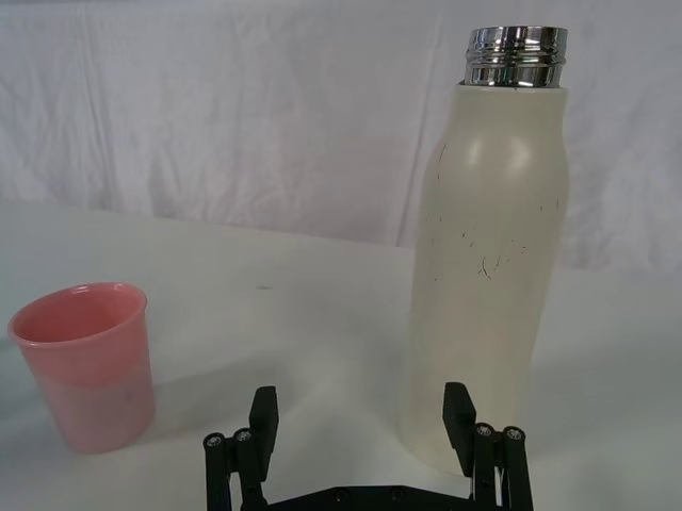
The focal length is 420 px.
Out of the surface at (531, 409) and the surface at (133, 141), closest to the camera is the surface at (531, 409).
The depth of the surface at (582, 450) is 253 millimetres.
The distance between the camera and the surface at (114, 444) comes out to 242 millimetres.
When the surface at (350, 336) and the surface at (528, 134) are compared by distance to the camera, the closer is the surface at (528, 134).
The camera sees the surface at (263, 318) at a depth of 382 millimetres.
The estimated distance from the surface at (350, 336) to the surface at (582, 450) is 182 millimetres.
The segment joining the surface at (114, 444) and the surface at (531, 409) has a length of 265 millimetres.
